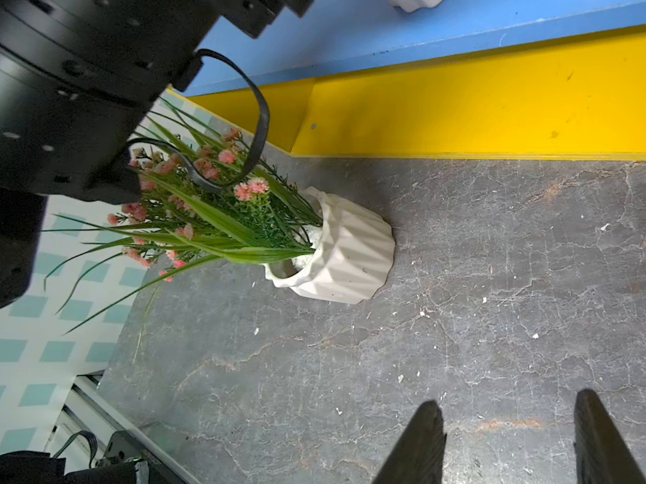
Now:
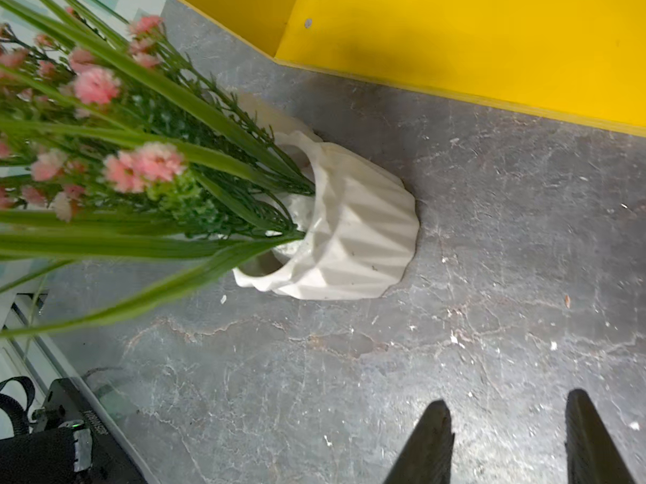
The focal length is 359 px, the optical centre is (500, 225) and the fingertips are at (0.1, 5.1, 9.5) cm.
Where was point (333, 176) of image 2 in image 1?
[334, 209]
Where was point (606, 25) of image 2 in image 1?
[497, 98]
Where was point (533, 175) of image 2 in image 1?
[464, 196]
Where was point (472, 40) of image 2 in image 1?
[420, 119]
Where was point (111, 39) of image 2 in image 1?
[218, 147]
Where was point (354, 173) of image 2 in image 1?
[347, 208]
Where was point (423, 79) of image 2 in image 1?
[392, 149]
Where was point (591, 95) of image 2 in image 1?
[492, 140]
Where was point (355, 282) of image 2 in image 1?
[352, 280]
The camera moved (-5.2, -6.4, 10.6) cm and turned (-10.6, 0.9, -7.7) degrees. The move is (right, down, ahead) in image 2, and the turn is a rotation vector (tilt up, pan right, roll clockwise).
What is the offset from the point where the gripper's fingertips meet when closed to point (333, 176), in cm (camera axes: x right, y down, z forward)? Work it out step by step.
Match in image 1: (334, 209)
Lens distortion: small
Without the rotation = (334, 209) rotated by (10.6, -0.9, 7.7) degrees = (330, 117)
Parallax in y = 117 - 176 = -59 px
Pixels from centre = 117 - 225 = -108 px
Depth = (focal length × move down - pixels from centre × move ahead) / parallax = (359 × (-6.4) - (-108) × 10.6) / (-59) = (-2297.6 - (-1144.8)) / (-59) = -1152.8 / (-59) = 19.5 cm
Right of the camera ≈ -9.0 cm
Down from the camera ≈ -2.5 cm
Offset = (right, down, depth) - fingertips = (-9.0, -2.5, 19.5) - (0.1, 5.1, 9.5) = (-9.1, -7.6, 10.0) cm
Between the fingers? no
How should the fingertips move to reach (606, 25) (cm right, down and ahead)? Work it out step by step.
Match in image 1: (497, 98)
Lens distortion: small
Without the rotation = (497, 98) rotated by (10.6, -0.9, 7.7) degrees = (514, 18)
Parallax in x = 514 - 606 = -92 px
Pixels from centre = 514 - 500 = 14 px
Depth = (focal length × move right - pixels from centre × move ahead) / parallax = (359 × (-5.2) - 14 × 10.6) / (-92) = (-1866.8 - 148.4) / (-92) = -2015.2 / (-92) = 21.9 cm
Right of the camera ≈ 6.5 cm
Down from the camera ≈ -11.3 cm
Offset = (right, down, depth) - fingertips = (6.5, -11.3, 21.9) - (0.1, 5.1, 9.5) = (6.4, -16.4, 12.4) cm
Between the fingers? no
